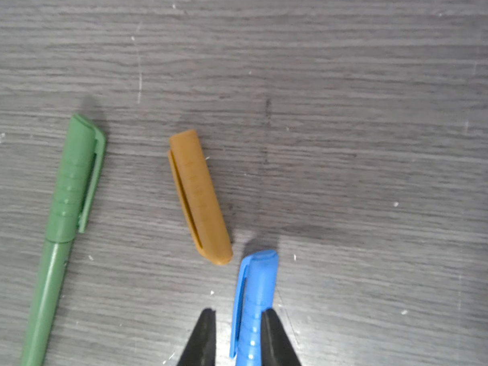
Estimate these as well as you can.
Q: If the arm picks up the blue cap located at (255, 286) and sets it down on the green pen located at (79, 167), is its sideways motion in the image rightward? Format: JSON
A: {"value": "no"}
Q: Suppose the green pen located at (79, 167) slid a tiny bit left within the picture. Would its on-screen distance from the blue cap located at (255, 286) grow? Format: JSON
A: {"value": "yes"}
